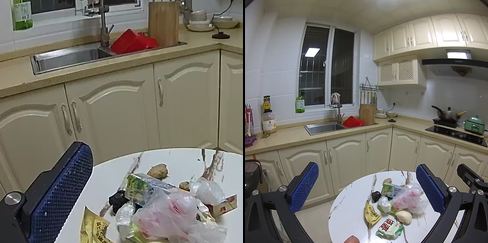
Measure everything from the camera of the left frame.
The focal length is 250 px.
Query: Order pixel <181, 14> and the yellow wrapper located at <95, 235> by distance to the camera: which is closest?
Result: It's the yellow wrapper located at <95, 235>.
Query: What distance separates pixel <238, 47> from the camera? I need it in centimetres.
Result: That's 115.4cm.
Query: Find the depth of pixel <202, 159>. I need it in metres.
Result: Roughly 0.567m from the viewpoint.
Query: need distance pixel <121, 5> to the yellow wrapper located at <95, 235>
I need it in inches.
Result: It's about 62.4in.
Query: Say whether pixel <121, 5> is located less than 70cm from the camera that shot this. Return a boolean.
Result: False
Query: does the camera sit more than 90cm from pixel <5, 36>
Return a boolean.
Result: True
